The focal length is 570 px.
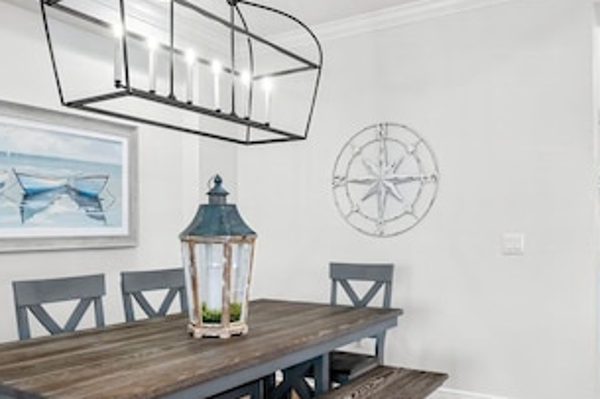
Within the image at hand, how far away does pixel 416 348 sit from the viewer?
3857 millimetres

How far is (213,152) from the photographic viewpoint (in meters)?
4.60

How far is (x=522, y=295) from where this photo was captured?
11.6 feet

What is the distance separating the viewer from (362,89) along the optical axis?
166 inches

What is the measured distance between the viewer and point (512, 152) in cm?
364

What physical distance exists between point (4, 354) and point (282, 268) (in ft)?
8.84

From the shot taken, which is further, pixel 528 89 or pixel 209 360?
pixel 528 89

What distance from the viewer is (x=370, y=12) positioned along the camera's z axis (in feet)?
13.5

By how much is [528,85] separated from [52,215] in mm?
3034

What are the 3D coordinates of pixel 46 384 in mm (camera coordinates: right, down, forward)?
(-753, 550, 1621)

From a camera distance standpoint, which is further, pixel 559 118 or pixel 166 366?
pixel 559 118

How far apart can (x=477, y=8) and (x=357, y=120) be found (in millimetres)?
1076

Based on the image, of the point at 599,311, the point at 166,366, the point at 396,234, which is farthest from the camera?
the point at 396,234

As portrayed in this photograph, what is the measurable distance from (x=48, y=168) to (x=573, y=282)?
3.22 meters

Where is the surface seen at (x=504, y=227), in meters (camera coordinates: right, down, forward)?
(1.30, 0.19, 3.63)

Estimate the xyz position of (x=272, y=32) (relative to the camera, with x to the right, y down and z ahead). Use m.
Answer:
(-0.23, -1.31, 4.60)

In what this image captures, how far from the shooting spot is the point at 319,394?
2.79 metres

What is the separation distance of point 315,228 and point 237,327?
6.75 ft

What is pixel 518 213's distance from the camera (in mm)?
3592

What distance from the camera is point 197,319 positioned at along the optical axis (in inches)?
92.4

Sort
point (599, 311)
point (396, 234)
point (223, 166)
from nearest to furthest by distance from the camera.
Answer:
point (599, 311) → point (396, 234) → point (223, 166)

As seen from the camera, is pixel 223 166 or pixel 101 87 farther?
pixel 223 166

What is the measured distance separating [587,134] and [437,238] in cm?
109
